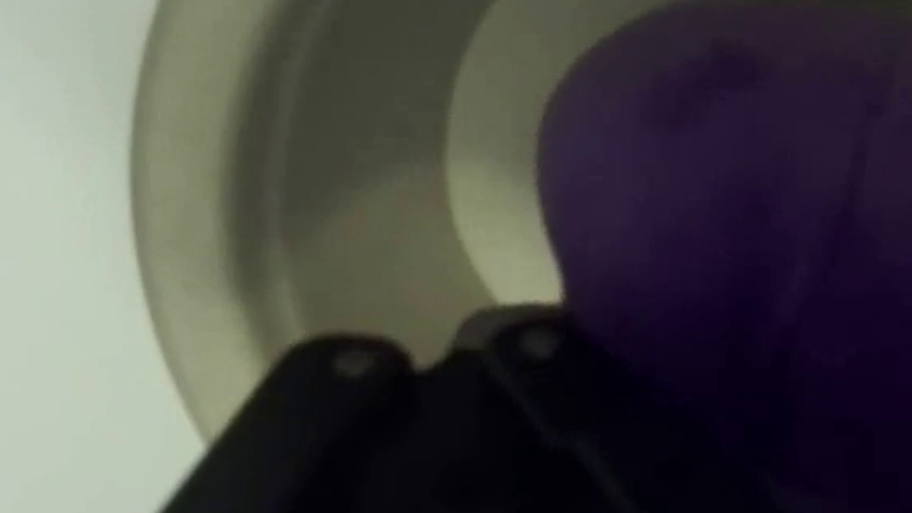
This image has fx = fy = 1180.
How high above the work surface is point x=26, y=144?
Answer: About 0.000 m
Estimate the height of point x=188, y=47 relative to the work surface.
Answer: About 0.034 m
